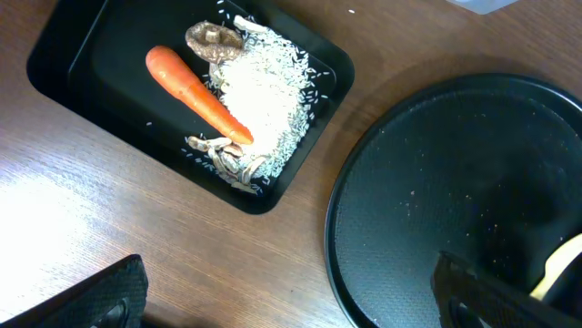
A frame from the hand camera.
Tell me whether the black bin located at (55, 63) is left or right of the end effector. left
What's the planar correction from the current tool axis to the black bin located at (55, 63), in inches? left: 9.3, then up: 1.4
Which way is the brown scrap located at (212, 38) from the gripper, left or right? left
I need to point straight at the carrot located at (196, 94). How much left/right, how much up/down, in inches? left: 3.8, then up: 0.2
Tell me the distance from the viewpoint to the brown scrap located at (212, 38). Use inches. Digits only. 11.5
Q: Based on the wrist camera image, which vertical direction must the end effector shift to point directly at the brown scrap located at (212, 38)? up
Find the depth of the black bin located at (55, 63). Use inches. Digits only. 11.5
